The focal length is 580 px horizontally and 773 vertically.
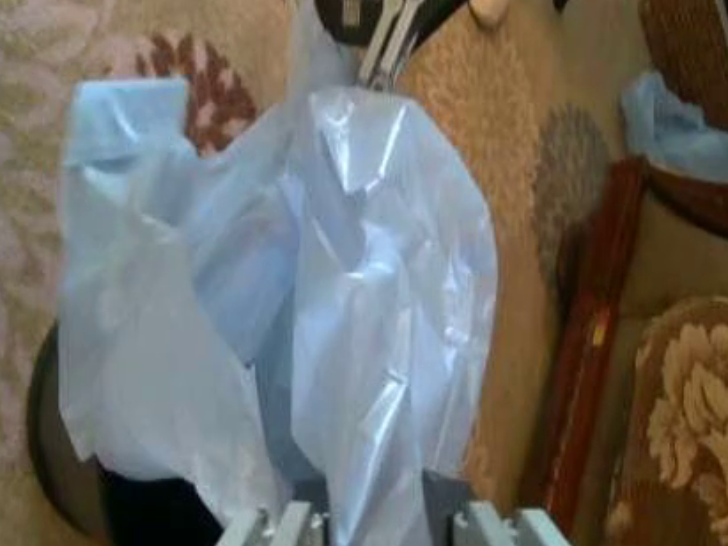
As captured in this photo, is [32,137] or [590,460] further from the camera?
[590,460]

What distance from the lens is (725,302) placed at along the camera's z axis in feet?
2.628

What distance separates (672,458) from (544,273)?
464mm

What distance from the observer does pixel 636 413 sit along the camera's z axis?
2.548 feet

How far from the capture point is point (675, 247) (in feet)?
3.160

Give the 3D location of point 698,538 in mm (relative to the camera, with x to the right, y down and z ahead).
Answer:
(386, 229, 663)

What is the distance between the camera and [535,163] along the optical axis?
3.811 feet

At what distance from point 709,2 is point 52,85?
4.490 feet

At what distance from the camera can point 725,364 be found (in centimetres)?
74.1

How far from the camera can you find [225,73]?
73.9cm

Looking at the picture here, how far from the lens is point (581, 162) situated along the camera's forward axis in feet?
4.149

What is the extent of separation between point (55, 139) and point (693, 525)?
78.5 centimetres

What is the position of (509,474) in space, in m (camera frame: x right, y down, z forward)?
(0.259, 0.270, 1.025)

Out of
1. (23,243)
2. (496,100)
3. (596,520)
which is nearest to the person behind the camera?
(23,243)

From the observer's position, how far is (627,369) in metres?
0.898

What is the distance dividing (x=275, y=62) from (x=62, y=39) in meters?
0.268

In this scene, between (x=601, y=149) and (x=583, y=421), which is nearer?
(x=583, y=421)
